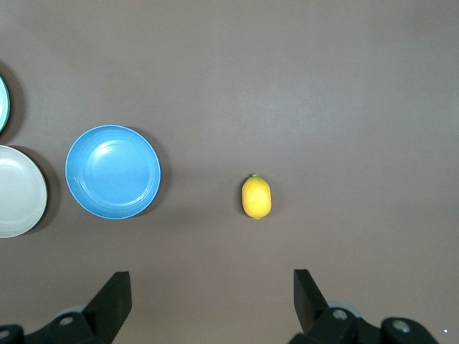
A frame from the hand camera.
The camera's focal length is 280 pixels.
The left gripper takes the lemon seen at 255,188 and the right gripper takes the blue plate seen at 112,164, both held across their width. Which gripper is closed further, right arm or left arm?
left arm
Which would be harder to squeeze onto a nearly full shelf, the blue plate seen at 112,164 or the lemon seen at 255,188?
the blue plate
